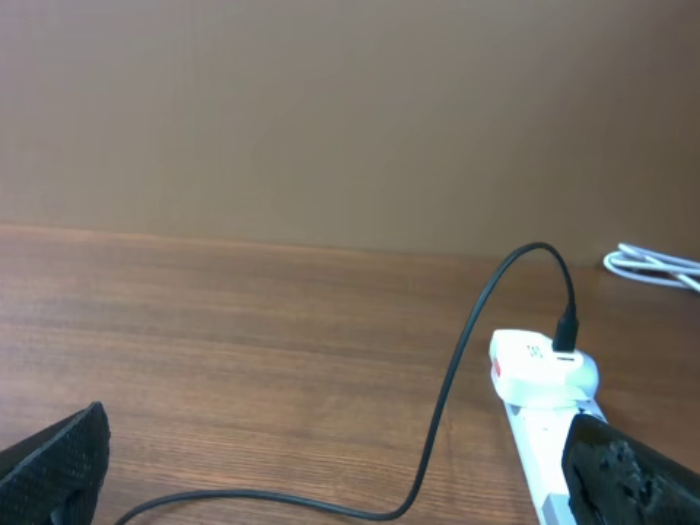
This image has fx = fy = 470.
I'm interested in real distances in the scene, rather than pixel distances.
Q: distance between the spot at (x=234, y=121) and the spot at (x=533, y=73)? 34.7 centimetres.
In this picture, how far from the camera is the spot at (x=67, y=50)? 53.7 centimetres.
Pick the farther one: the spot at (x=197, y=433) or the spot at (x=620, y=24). The spot at (x=620, y=24).
